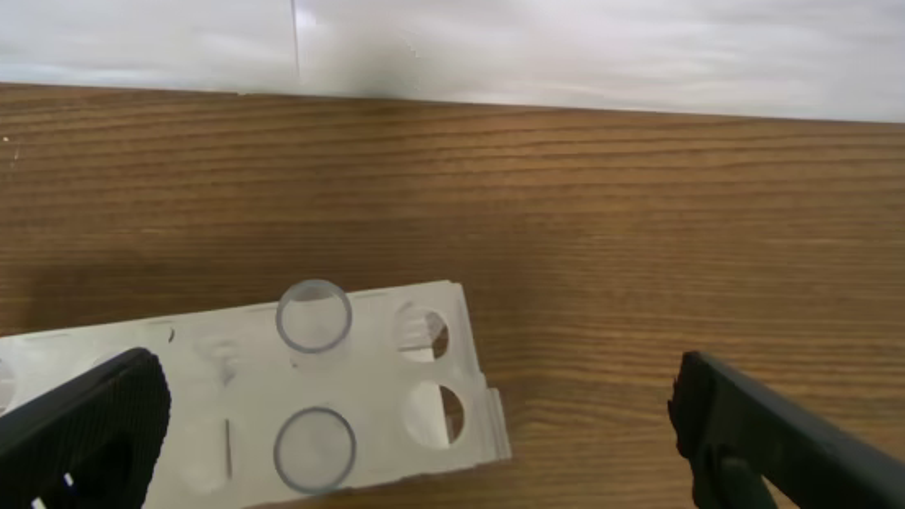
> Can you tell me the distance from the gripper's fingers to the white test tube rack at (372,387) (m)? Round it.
0.06
